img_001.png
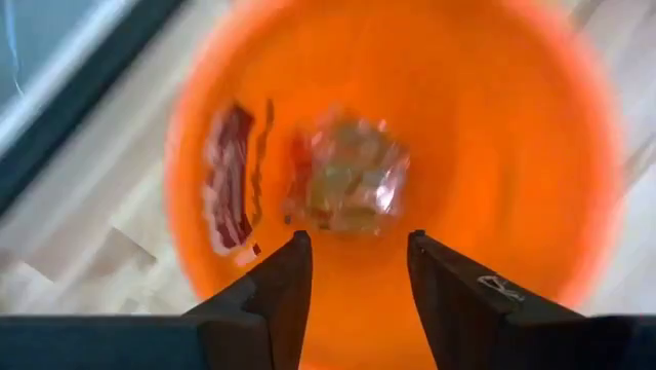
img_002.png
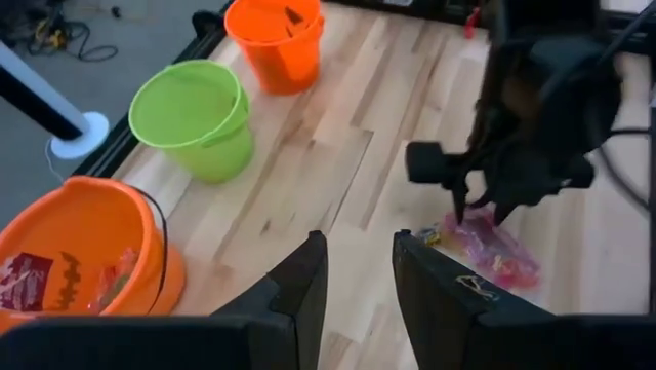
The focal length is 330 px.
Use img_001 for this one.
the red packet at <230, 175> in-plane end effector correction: 5.4 cm left, then 1.1 cm up.
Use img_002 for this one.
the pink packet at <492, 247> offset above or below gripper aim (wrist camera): 15.0 cm down.
